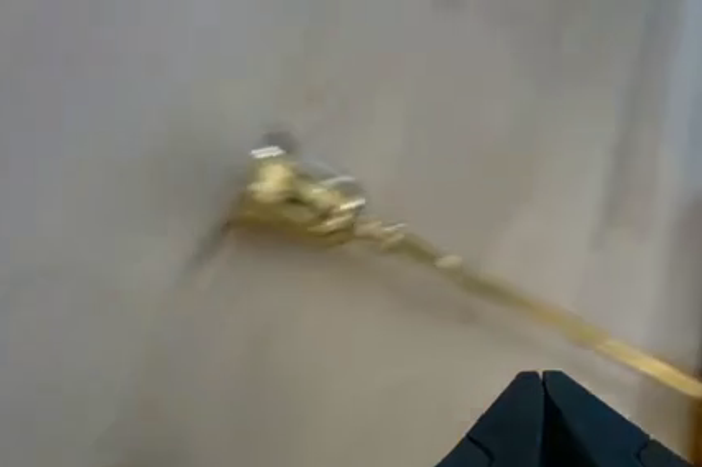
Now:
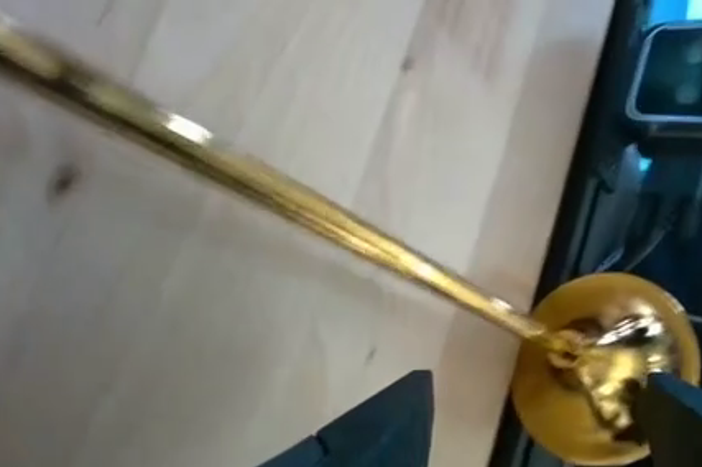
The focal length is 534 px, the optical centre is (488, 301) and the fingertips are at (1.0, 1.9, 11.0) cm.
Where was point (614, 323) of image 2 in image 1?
out of view
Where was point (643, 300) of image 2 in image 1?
out of view
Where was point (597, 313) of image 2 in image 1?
out of view
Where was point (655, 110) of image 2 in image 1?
out of view
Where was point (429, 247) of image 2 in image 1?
[619, 337]
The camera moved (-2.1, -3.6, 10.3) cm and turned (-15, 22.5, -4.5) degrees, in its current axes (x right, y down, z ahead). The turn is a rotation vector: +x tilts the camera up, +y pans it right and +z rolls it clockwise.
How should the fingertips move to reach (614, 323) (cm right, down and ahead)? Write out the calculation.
Match in image 1: out of view, so can't triangulate
Depth by eye ≈ 18.2 cm
Right of the camera = (x - centre x) × depth / focal length = (614 - 488) × 18.2 / 534 = 4.3 cm
Down from the camera = (y - centre y) × depth / focal length = (323 - 301) × 18.2 / 534 = 0.7 cm
From the fingertips = (right, down, depth) - fingertips = (4.3, 0.7, 18.2) - (1.0, 1.9, 11.0) = (3.3, -1.2, 7.2) cm
Between the fingers? no
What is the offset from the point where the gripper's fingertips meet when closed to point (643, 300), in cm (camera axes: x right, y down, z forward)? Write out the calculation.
Match in image 1: out of view, so can't triangulate
Depth by eye ≈ 18.4 cm
Right of the camera = (x - centre x) × depth / focal length = (643 - 488) × 18.4 / 534 = 5.3 cm
Down from the camera = (y - centre y) × depth / focal length = (300 - 301) × 18.4 / 534 = 0.0 cm
From the fingertips = (right, down, depth) - fingertips = (5.3, 0.0, 18.4) - (1.0, 1.9, 11.0) = (4.3, -1.9, 7.4) cm
Between the fingers? no
